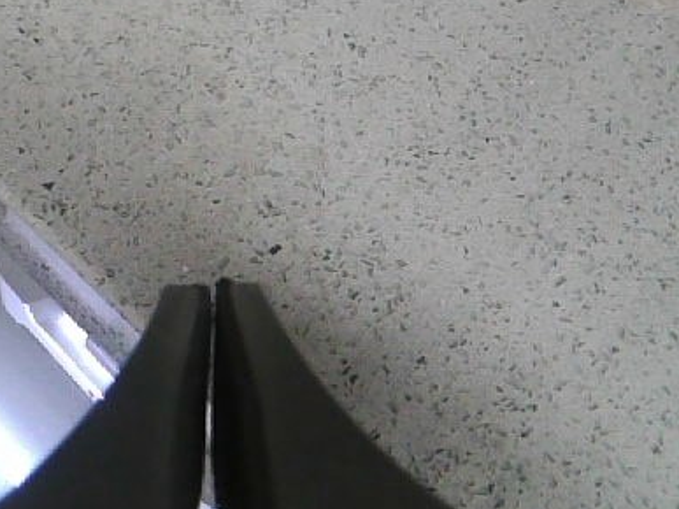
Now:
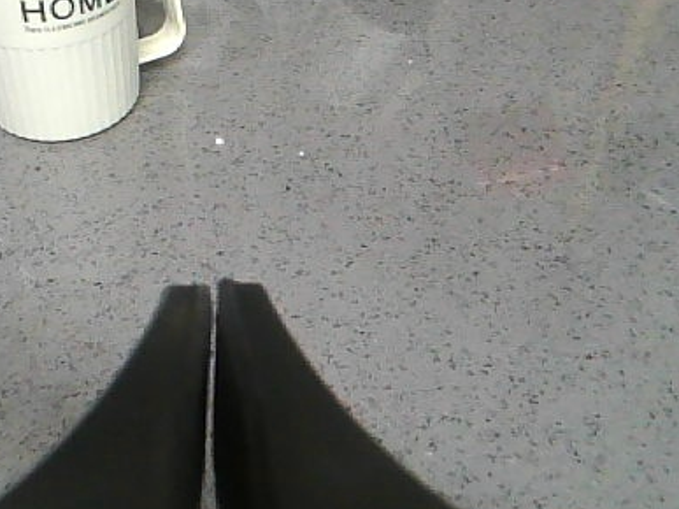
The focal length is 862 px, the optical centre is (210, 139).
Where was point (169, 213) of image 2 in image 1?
out of view
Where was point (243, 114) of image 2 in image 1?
out of view
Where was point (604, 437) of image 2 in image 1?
out of view
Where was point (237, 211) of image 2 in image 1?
out of view
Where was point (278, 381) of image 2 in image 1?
on the gripper
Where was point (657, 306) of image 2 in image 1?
out of view
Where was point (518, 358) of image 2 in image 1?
out of view
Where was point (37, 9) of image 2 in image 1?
out of view
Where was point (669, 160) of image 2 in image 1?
out of view
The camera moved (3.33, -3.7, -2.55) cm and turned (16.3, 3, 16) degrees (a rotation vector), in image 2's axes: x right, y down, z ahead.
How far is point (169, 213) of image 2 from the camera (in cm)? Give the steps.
Match in image 1: out of view, so can't triangulate
Depth ≈ 37.0 cm
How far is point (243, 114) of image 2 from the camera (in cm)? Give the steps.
Match in image 1: out of view, so can't triangulate
Depth ≈ 42.2 cm
